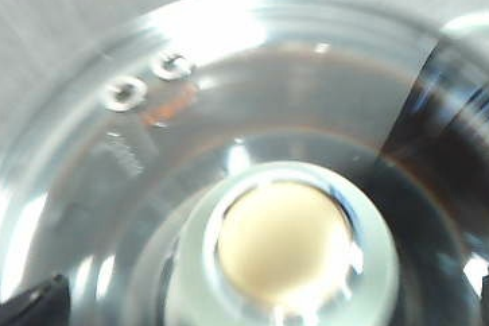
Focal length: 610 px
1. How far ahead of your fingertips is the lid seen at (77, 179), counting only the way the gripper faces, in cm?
approximately 12.3 centimeters
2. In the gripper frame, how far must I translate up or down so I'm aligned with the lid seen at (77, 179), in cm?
down: 2.3 centimeters
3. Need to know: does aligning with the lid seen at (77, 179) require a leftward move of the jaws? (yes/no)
yes
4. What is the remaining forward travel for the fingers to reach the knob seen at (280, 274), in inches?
approximately 1.5 inches
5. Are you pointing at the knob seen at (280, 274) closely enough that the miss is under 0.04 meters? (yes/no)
yes
